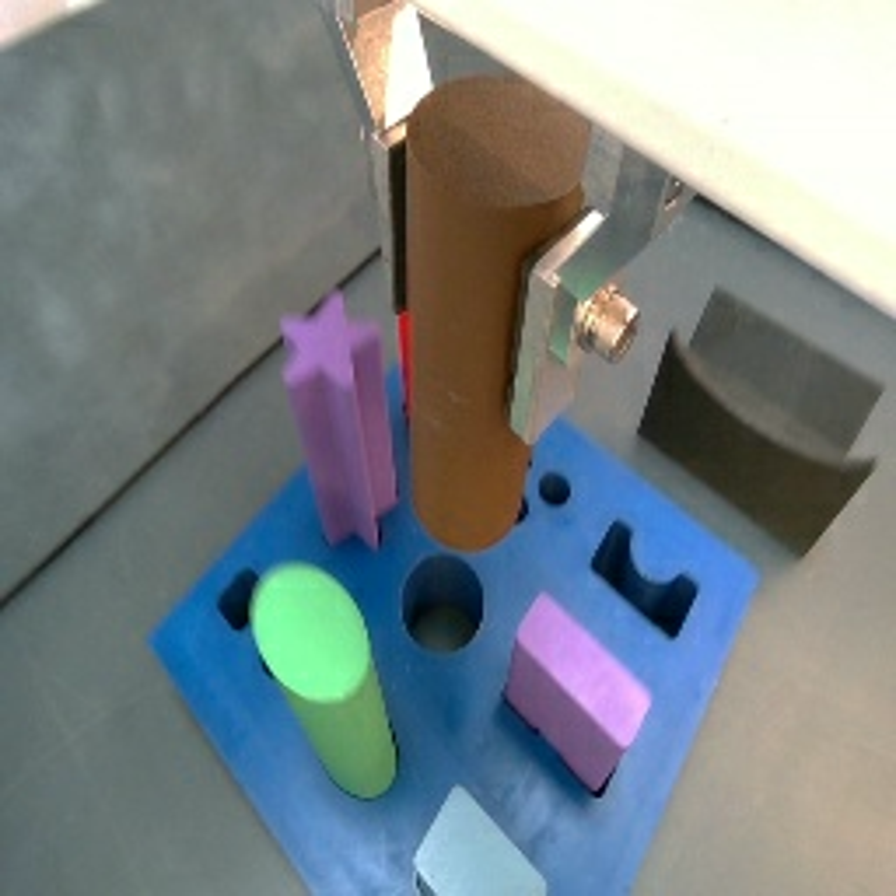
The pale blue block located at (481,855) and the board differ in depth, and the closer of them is the pale blue block.
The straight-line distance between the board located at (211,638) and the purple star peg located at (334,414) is 11.6 cm.
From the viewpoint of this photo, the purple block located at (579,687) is 21.3 cm away.
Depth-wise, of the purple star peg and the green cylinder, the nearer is the green cylinder.
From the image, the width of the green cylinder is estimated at 2.7 cm.
